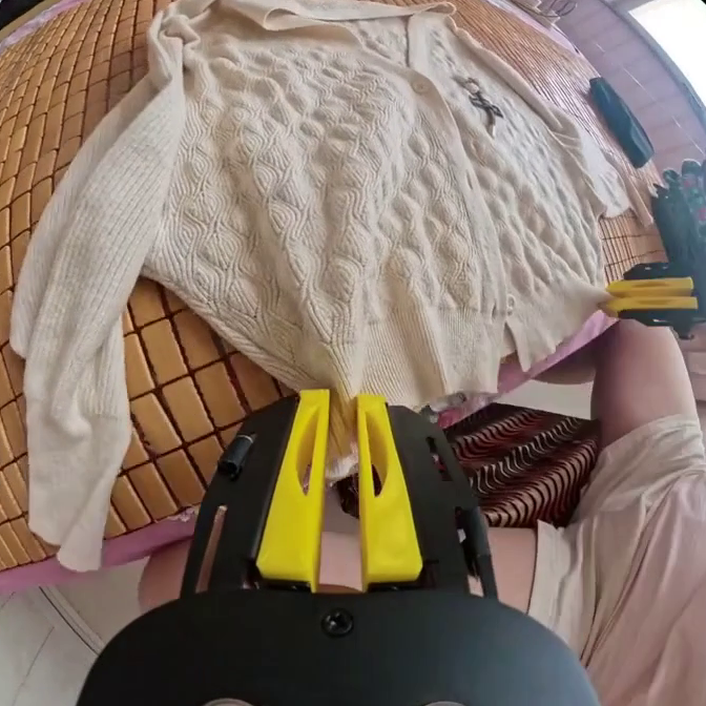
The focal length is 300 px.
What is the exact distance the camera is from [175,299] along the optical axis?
0.19 meters

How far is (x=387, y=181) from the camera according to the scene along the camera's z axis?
0.747 ft

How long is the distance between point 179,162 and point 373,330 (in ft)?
0.65

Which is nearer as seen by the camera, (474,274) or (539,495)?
(474,274)

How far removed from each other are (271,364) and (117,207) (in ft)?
0.46

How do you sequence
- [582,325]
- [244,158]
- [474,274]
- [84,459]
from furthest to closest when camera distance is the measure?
[582,325] > [474,274] > [244,158] > [84,459]

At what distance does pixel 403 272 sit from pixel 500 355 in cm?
12.6

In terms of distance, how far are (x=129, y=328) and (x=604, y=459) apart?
64.3 centimetres

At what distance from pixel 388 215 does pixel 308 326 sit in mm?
114

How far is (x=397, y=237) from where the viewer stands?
22.7 centimetres

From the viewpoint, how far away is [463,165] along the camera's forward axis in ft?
0.84

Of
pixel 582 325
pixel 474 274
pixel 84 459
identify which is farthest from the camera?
pixel 582 325

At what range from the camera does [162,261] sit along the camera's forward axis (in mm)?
169

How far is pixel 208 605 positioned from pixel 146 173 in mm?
215

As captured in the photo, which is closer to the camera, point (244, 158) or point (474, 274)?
point (244, 158)

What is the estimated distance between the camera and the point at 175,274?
6.76 inches

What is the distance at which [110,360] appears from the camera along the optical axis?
0.15 meters

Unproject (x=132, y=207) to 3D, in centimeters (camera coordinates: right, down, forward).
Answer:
(-13.0, -9.2, 13.8)

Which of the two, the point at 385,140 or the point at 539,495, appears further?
the point at 539,495

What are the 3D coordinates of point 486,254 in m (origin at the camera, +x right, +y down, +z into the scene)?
(0.125, -0.094, 0.257)

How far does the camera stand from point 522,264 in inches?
11.03

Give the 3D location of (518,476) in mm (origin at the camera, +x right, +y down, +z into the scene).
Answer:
(267, 190, 403)

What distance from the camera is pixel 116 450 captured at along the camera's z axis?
15.1cm
